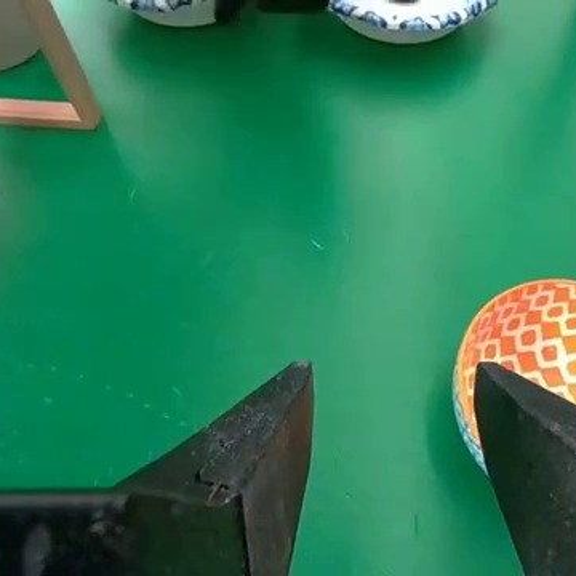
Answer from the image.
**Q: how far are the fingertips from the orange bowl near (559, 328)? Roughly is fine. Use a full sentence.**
The orange bowl near (559, 328) sits 20 cm from the gripper's fingertips.

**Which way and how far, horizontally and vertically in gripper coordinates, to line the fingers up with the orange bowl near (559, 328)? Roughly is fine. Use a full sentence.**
The sideways and vertical offset from the gripper's axis to the orange bowl near (559, 328) is 10 cm to the right and 6 cm down.

